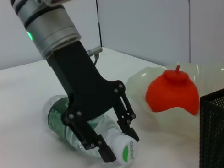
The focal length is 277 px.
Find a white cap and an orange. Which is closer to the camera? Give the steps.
White cap: pixel (127, 152), depth ~ 31.5 cm
Orange: pixel (173, 95), depth ~ 43.7 cm
Compare the depths: 31.5 < 43.7
Closer: white cap
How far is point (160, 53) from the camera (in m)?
0.721
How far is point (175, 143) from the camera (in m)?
0.392
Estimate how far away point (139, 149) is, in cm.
38.9
